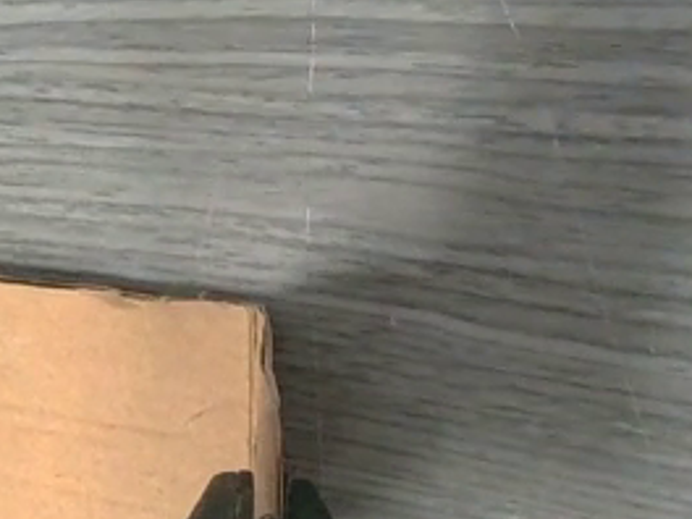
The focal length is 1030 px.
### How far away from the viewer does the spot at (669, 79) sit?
Approximately 142 millimetres.

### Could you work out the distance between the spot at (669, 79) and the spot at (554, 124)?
Approximately 16 millimetres.

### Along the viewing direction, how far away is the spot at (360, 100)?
Approximately 157 millimetres.

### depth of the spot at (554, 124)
Approximately 148 millimetres.

